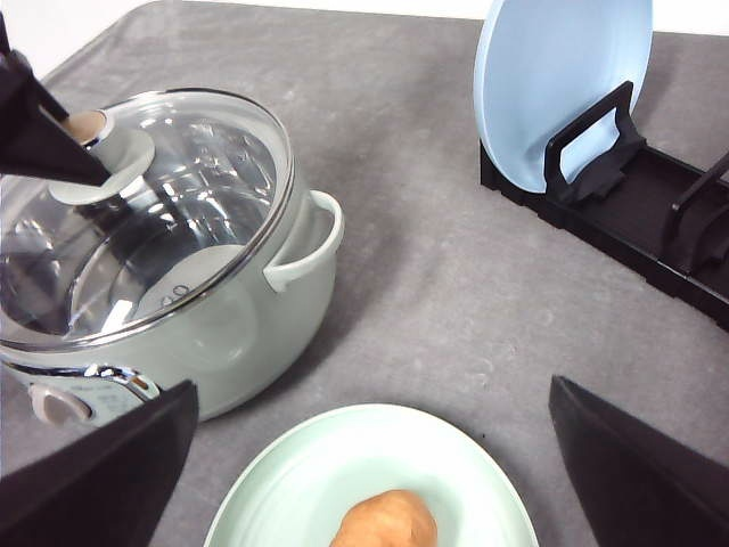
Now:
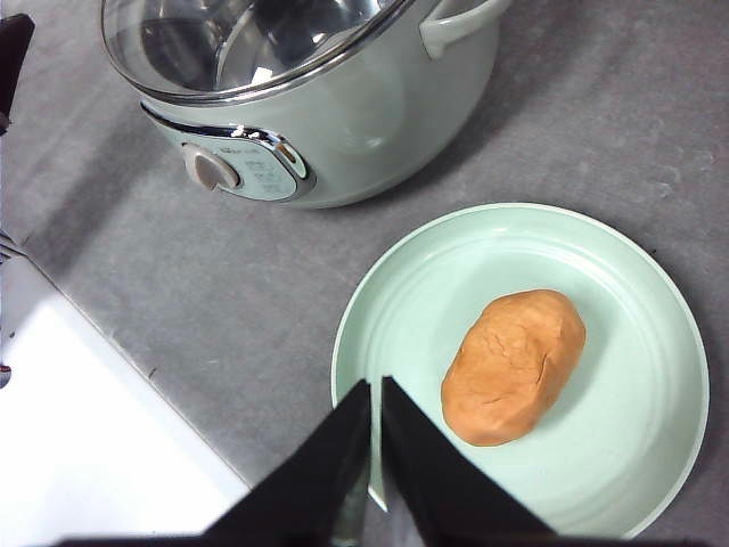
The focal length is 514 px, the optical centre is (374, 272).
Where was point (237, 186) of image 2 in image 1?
[89, 418]
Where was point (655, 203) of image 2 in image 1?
[478, 391]
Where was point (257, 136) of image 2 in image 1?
[111, 373]
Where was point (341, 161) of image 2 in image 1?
[198, 384]
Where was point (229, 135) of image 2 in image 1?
[82, 374]
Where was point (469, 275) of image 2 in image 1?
[331, 478]
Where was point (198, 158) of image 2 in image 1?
[47, 398]
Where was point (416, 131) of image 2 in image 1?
[269, 349]
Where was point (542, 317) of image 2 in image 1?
[394, 521]
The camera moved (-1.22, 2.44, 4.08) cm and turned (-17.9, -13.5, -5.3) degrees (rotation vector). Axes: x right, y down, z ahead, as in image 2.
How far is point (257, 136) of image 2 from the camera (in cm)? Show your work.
Same point in image 1: (111, 373)
Lens distortion: small
With the camera's turn undone = (111, 373) rotated by (17.9, 13.5, 5.3) degrees = (251, 191)
Shift in y = 191 - 136 = 55 px
Pixels from centre = 191 - 272 = -81 px
Depth = (focal length * move down - pixels from centre * move ahead) / shift = (514 * 2.44 - (-81) * 4.08) / 55 = (1254.16 - (-330.48)) / 55 = 1584.64 / 55 = 28.8 cm
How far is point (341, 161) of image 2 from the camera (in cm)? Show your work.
Same point in image 1: (198, 384)
Lens distortion: small
With the camera's turn undone = (198, 384) rotated by (17.9, 13.5, 5.3) degrees = (326, 209)
Shift in y = 209 - 161 = 48 px
Pixels from centre = 209 - 272 = -63 px
Depth = (focal length * move down - pixels from centre * move ahead) / shift = (514 * 2.44 - (-63) * 4.08) / 48 = (1254.16 - (-257.04)) / 48 = 1511.2 / 48 = 31.5 cm
